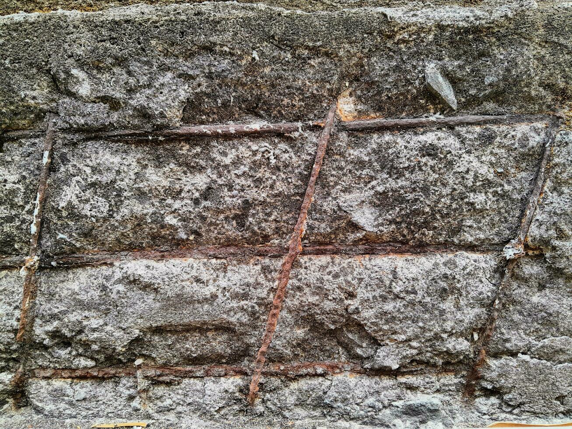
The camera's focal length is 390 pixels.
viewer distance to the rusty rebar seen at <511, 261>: 429 millimetres
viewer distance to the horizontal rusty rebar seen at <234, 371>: 443 millimetres
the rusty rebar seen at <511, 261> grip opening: 10 millimetres
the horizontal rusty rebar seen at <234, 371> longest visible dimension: 492 millimetres
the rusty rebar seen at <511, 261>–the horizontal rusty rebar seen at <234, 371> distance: 333 millimetres
